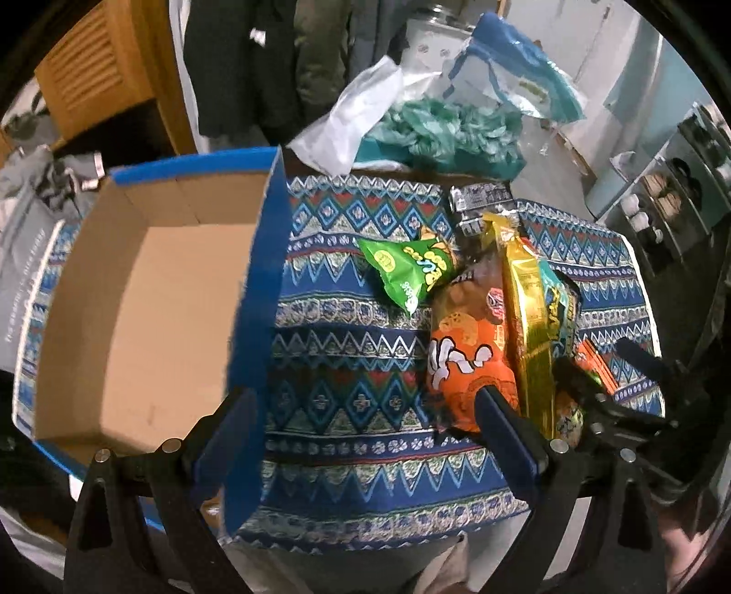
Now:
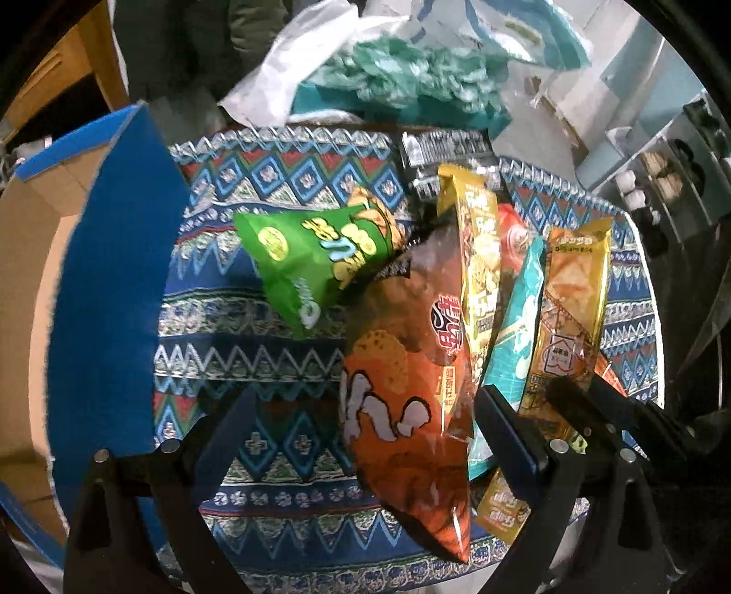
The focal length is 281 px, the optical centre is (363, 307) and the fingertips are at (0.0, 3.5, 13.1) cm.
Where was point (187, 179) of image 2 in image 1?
[291, 210]
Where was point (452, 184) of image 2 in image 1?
[492, 226]
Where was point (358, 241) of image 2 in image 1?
[436, 262]
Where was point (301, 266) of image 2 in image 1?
[405, 275]
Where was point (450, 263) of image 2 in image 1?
[495, 272]
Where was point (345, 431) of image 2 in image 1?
[434, 379]
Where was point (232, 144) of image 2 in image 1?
[325, 186]
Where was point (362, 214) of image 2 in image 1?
[435, 245]
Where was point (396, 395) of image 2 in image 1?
[471, 346]
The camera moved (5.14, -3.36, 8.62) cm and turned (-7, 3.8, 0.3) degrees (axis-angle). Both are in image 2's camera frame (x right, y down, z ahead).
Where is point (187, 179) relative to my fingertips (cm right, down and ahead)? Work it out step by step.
Match in image 1: (291, 210)
Lens distortion: too large to triangulate
Depth by eye ≈ 19.9 cm
Right of the camera ≈ -16.1 cm
Down from the camera ≈ -11.7 cm
From the fingertips = (right, down, depth) - fingertips = (-16.1, -11.7, 19.9) - (0.0, 3.5, 13.1) = (-16.1, -15.2, 6.8) cm
Would closing now pinch that exact spot? no
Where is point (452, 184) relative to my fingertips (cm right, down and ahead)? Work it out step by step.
Match in image 1: (492, 226)
Lens distortion: too large to triangulate
Depth by eye ≈ 15.1 cm
Right of the camera ≈ 5.3 cm
Down from the camera ≈ -7.4 cm
From the fingertips = (right, down, depth) - fingertips = (5.3, -7.4, 15.1) - (0.0, 3.5, 13.1) = (5.3, -10.9, 2.0) cm
Would closing now pinch that exact spot? no
